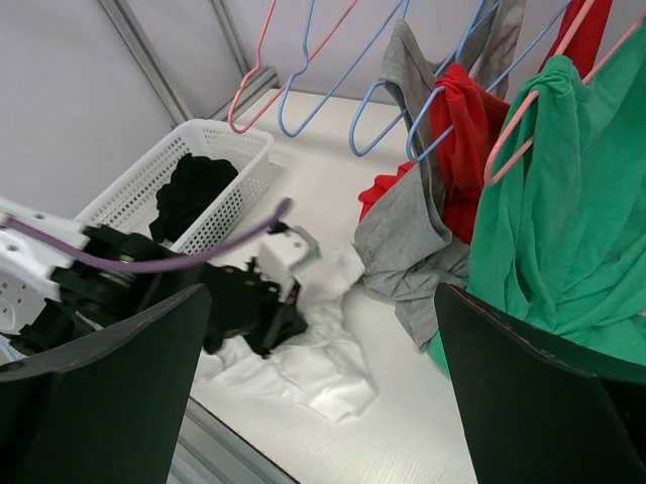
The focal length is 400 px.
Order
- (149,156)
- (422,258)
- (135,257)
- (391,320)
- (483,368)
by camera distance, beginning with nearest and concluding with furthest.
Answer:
1. (483,368)
2. (135,257)
3. (422,258)
4. (391,320)
5. (149,156)

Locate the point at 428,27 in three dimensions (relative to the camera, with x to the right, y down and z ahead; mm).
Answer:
(198, -416, 740)

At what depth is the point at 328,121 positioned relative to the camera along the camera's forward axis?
90.0cm

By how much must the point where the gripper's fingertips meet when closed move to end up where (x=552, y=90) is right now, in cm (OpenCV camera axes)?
(14.5, -11.6, 9.6)

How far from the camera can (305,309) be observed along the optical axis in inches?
22.53

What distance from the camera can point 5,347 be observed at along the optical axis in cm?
67.8

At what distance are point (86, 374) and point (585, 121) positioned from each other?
0.374 m

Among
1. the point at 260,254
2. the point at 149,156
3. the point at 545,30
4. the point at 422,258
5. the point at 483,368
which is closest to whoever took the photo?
the point at 483,368

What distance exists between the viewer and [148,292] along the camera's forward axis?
0.332 meters

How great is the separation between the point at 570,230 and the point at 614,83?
7.11 inches

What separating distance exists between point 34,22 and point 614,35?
0.950m

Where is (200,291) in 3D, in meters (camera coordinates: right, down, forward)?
(-0.044, 0.016, 0.141)

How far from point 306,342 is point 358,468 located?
0.166m

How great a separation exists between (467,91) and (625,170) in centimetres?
27.2

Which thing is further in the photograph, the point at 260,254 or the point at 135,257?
the point at 260,254

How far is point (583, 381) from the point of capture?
0.065 m

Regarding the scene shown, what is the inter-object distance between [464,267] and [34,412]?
0.547m

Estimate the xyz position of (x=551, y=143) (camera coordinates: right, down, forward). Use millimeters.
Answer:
(162, -74, 277)

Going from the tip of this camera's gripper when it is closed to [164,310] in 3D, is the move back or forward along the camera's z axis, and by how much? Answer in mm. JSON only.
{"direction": "back", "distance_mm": 37}

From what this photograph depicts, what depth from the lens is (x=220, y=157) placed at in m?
0.852

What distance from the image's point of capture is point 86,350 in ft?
0.276

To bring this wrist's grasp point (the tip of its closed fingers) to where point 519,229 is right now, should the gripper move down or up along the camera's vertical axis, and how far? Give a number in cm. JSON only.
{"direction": "up", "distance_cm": 3.4}

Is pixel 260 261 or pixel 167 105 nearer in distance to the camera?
pixel 260 261

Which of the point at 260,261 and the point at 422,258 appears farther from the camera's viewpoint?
the point at 422,258

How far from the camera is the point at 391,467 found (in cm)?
44.2

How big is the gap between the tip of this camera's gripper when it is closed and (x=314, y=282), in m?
0.454

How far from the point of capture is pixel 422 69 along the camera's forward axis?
13.49 inches
